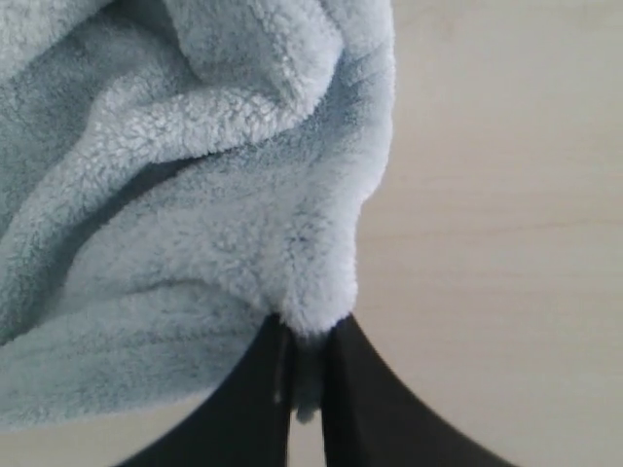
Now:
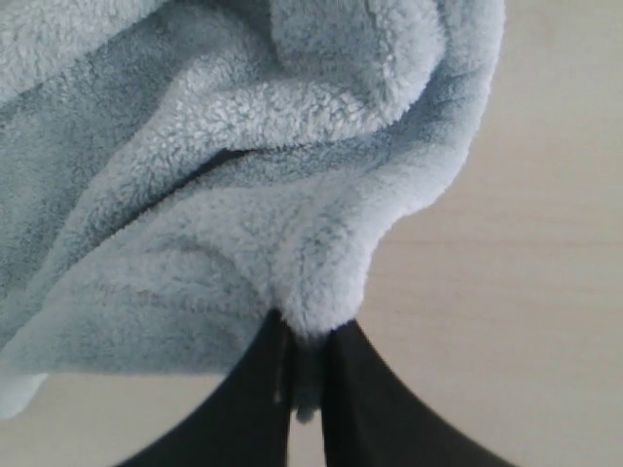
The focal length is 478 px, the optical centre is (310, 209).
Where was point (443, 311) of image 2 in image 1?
[379, 307]
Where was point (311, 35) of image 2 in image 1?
[215, 45]
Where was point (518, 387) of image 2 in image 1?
[456, 375]
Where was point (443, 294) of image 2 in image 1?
[377, 290]
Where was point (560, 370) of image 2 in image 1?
[494, 355]
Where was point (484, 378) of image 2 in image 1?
[423, 369]
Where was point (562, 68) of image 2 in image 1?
[467, 64]
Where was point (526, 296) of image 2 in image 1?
[455, 286]
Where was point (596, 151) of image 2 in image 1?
[506, 141]
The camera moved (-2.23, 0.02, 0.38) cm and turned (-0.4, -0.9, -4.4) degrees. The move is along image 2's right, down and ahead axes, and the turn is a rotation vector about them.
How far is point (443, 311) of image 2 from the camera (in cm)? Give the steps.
In image 1: (379, 307)
Lens distortion: small
Without the rotation = (379, 307) rotated by (0.4, 0.9, 4.4) degrees = (379, 309)
Parallax in x = 379 - 443 = -64 px
Pixels from centre = 379 - 310 = 69 px
Depth = (focal length · move right - pixels from centre · move ahead) / parallax = (478 · (-2.23) - 69 · 0.38) / (-64) = (-1065.94 - 26.22) / (-64) = -1092.16 / (-64) = 17.1 cm
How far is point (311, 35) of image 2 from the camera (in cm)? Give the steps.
In image 1: (215, 45)
Lens distortion: small
Without the rotation = (215, 45) rotated by (0.4, 0.9, 4.4) degrees = (236, 35)
Parallax in x = 236 - 311 = -75 px
Pixels from centre = 236 - 310 = -74 px
Depth = (focal length · move right - pixels from centre · move ahead) / parallax = (478 · (-2.23) - (-74) · 0.38) / (-75) = (-1065.94 - (-28.12)) / (-75) = -1037.82 / (-75) = 13.8 cm
